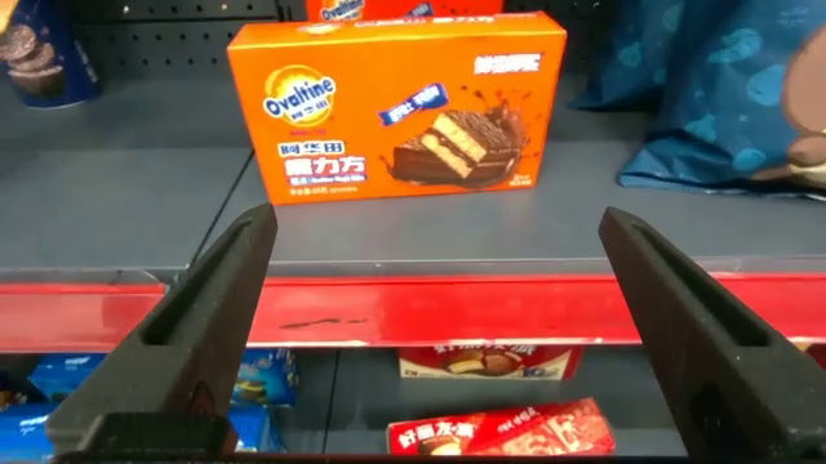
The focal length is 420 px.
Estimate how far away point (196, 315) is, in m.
0.08
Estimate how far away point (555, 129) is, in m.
0.39
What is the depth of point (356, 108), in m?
0.27
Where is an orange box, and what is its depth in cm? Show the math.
Pixel: (396, 105)
Edge pixels: (244, 115), (551, 101)
Size in pixels = √((551 − 244)² + (115 − 101)²) = 307 px
True size ≈ 19.8 cm
Distance = focal length × true size ÷ size in pixels = 420 × 19.8 ÷ 307 = 27.1 cm
